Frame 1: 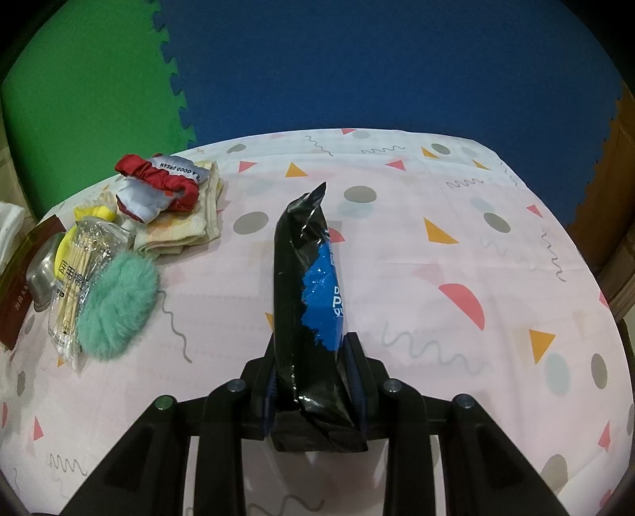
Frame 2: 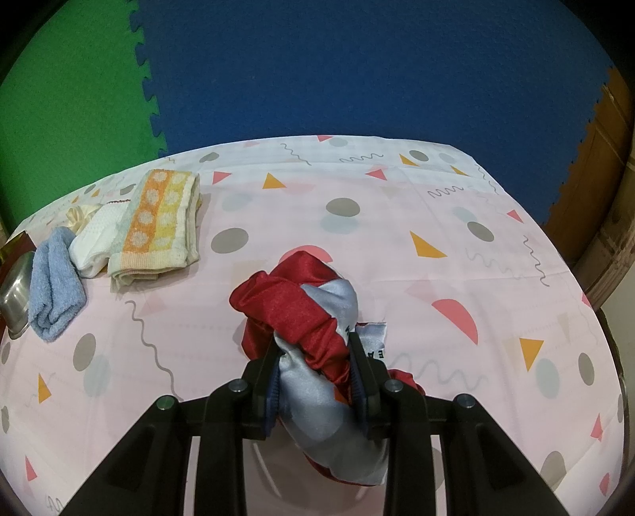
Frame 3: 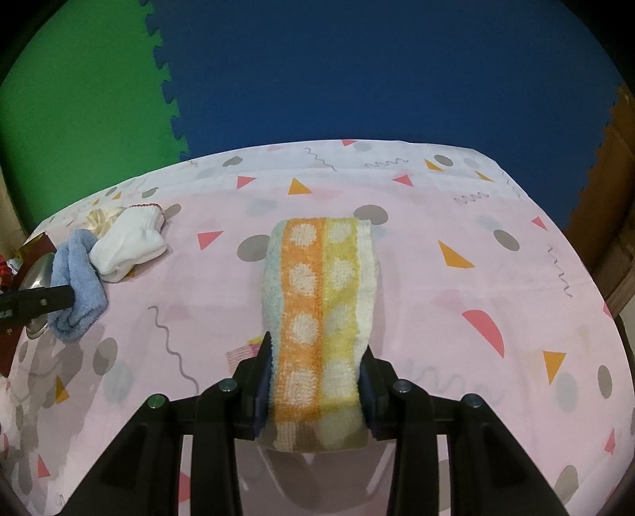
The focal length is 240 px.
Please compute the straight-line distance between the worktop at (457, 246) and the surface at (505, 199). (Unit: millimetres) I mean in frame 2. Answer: The real-world distance between the worktop at (457, 246) and the surface at (505, 199) is approximately 181mm.
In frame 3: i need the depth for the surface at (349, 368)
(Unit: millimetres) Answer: The surface at (349, 368) is at a depth of 88mm.
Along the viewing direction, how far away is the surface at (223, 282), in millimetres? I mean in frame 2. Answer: Along the camera's viewing axis, the surface at (223, 282) is 158mm out.
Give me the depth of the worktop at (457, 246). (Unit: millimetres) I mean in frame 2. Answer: The range from the camera to the worktop at (457, 246) is 182mm.
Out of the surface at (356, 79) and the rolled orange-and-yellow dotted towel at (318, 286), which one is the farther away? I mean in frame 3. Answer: Between the surface at (356, 79) and the rolled orange-and-yellow dotted towel at (318, 286), the one lying at greater depth is the surface at (356, 79).
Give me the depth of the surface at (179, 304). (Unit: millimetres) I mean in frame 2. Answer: The camera is separated from the surface at (179, 304) by 144mm.
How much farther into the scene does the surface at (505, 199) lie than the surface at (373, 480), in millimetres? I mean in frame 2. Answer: From the viewpoint, the surface at (505, 199) is farther than the surface at (373, 480) by approximately 185mm.
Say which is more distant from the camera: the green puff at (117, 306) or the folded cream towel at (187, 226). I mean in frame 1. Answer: Depth comparison of the green puff at (117, 306) and the folded cream towel at (187, 226): the farther is the folded cream towel.
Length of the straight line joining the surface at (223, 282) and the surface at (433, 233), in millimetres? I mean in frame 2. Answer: From the surface at (223, 282) to the surface at (433, 233) it is 174mm.
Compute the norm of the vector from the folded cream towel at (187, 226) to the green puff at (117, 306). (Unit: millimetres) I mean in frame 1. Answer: Measured in 3D, the distance from the folded cream towel at (187, 226) to the green puff at (117, 306) is 80mm.
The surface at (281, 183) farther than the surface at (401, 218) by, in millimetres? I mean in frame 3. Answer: The front-to-back separation from the surface at (401, 218) back to the surface at (281, 183) is 52mm.
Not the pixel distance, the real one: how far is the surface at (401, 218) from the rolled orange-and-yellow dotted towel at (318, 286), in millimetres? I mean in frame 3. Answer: Straight-line distance, the surface at (401, 218) to the rolled orange-and-yellow dotted towel at (318, 286): 132mm.
